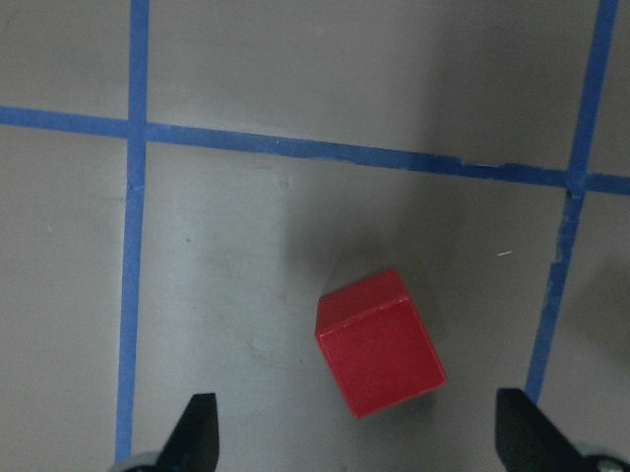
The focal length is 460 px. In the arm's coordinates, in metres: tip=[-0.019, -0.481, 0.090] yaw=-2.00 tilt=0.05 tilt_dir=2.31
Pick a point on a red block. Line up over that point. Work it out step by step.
Red block: at (377, 348)
Where the gripper would land: (347, 343)
Error right in the picture ≈ 0.013 m
Error up in the picture ≈ -0.003 m
Picture right, in the arm's axes = (cos(yaw), sin(yaw)) = (cos(-2.00), sin(-2.00)) = (-0.416, -0.909)
Picture up, in the arm's axes = (-sin(yaw), cos(yaw)) = (0.909, -0.416)
Move = error right · picture right + error up · picture up = 0.013 · (-0.416, -0.909) + (-0.003) · (0.909, -0.416) = (-0.008, -0.011) m
Target = tip + move = (-0.019, -0.481) + (-0.008, -0.011) = (-0.027, -0.492) m
Distance to move = √((-0.008)² + (-0.011)²) = 0.014 m
Lined up before moving (within 0.02 m)? 0.014 < 0.02, so yes
